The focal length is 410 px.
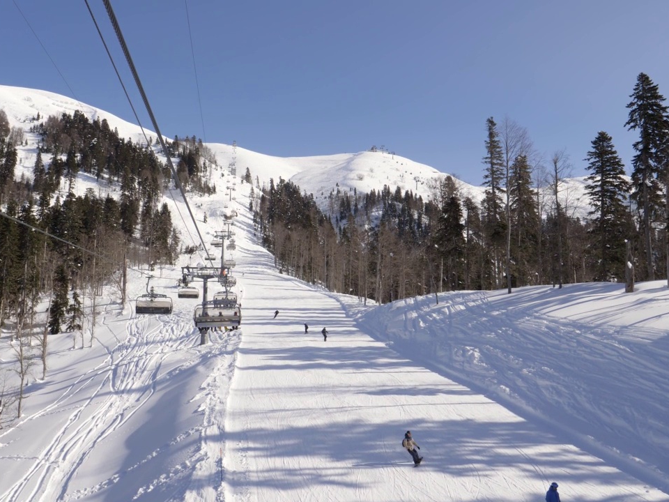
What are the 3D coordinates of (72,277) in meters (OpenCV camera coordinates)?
(-33.11, 3.41, 49.20)

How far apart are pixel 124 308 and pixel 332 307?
23.8 m

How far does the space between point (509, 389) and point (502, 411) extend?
6.76 ft

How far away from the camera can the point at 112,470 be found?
14579 millimetres

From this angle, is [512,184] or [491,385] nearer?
[491,385]

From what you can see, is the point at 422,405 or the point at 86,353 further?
the point at 86,353

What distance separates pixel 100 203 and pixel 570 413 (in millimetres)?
73897

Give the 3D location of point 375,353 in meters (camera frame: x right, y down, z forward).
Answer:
(2.44, 6.32, 25.58)

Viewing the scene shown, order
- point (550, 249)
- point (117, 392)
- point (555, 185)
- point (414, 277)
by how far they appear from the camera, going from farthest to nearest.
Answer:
1. point (414, 277)
2. point (550, 249)
3. point (555, 185)
4. point (117, 392)

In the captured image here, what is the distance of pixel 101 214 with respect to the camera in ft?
209

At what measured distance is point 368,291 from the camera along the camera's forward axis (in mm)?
74792

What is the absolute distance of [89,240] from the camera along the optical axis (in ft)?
178

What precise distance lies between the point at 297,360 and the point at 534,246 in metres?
33.7

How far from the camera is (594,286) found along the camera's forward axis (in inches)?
1182

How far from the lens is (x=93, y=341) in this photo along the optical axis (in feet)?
120

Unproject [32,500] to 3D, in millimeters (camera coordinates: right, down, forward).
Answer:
(-10918, 9029, 13940)

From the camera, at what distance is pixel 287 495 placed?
10937 mm

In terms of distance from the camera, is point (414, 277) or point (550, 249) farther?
point (414, 277)

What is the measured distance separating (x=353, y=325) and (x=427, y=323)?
7.95 metres

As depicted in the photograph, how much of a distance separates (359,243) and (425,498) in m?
52.9

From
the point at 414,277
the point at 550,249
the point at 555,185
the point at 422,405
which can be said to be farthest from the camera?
the point at 414,277

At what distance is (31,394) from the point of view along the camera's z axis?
2793 cm

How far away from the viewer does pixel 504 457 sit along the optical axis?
1272 cm
